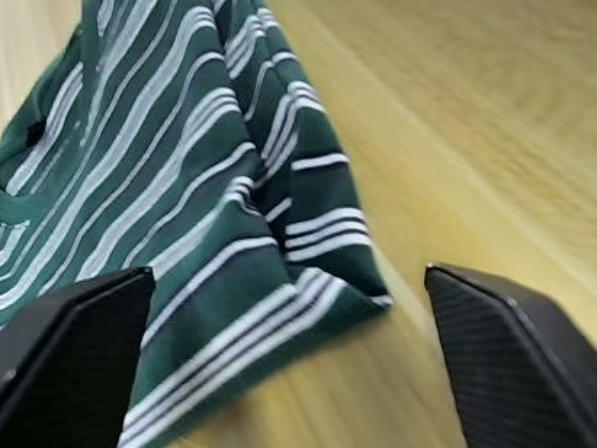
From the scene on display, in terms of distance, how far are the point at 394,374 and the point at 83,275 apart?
0.124 m

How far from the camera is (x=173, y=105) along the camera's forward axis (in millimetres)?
152

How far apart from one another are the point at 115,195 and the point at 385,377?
120 mm

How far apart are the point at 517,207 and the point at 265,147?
63 mm

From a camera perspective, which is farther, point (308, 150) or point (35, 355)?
point (308, 150)

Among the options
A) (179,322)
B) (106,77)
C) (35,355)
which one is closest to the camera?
(35,355)

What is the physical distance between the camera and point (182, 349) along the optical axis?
0.399ft

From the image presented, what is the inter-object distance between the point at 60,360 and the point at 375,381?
0.066m

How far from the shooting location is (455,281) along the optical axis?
87mm

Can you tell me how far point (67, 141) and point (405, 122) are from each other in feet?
0.600

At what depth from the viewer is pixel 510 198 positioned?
0.318 feet

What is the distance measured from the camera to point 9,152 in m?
0.249

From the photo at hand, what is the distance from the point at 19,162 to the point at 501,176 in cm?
25.1

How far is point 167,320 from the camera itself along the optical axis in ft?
0.413

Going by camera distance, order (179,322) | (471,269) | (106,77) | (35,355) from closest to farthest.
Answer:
(35,355) < (471,269) < (179,322) < (106,77)

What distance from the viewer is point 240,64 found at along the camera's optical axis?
0.478 ft

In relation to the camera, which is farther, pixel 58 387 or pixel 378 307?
pixel 378 307

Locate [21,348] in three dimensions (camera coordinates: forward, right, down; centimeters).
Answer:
(6.0, -3.9, 1.7)

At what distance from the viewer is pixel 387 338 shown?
10.1cm

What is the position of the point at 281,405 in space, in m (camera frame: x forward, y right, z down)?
(0.110, -0.004, 0.045)

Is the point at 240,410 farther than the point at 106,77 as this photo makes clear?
No

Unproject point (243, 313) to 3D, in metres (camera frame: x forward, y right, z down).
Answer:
(0.111, -0.014, 0.023)

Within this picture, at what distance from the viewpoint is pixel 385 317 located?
10.2 centimetres
